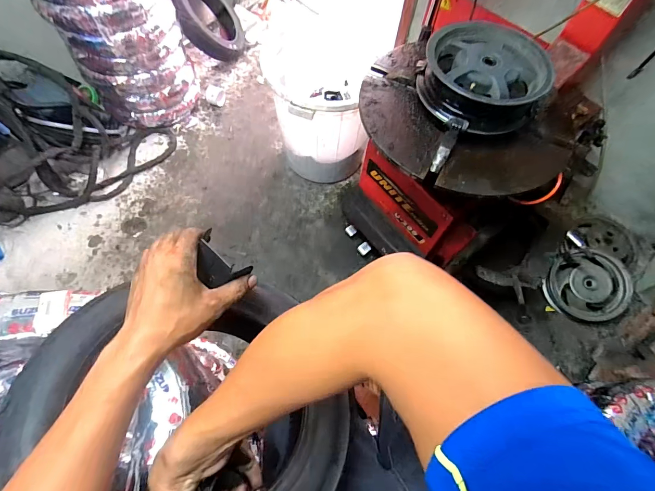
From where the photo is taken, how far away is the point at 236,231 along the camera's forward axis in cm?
144.7

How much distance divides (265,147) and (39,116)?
87.2cm

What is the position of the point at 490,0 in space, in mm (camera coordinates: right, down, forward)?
(591, -892, 1249)

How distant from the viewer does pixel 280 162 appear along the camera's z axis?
1573mm

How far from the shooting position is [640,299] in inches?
53.73

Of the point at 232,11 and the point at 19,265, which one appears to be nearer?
the point at 19,265

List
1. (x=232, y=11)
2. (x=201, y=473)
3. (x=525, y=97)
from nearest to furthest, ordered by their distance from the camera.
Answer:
1. (x=201, y=473)
2. (x=525, y=97)
3. (x=232, y=11)

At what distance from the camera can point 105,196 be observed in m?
1.457

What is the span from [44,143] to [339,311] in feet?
5.162

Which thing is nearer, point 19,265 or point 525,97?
point 525,97

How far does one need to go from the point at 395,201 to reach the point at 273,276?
59.1 cm

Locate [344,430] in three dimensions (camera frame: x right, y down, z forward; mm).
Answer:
(22, 234, 434)

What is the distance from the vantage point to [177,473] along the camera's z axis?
12.44 inches

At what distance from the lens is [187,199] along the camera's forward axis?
1.480 metres

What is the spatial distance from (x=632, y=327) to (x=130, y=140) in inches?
85.37

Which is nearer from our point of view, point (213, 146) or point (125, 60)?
point (125, 60)

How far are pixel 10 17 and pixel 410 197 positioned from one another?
1.623 meters

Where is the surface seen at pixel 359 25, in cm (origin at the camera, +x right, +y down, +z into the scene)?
(19.4, -133.5, 208.5)

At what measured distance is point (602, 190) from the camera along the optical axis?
1.591 meters

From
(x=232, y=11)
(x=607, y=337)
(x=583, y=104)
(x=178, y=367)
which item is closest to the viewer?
(x=178, y=367)

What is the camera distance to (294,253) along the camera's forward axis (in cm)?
143.6

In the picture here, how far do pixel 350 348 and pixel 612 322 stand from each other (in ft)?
4.959

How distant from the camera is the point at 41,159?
50.75 inches
